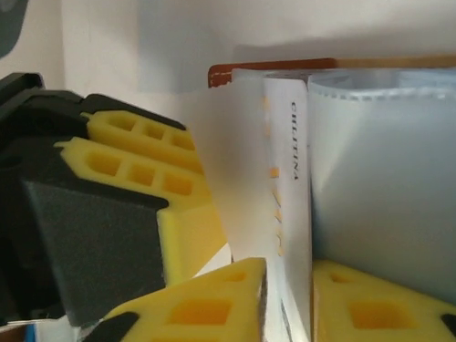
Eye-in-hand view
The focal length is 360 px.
* **the pale-blue pocket seen at [403, 202] left-right relation to gripper:** Right.
* **Own-frame vertical end effector shift toward the pale-blue pocket seen at [403, 202]:** Up.
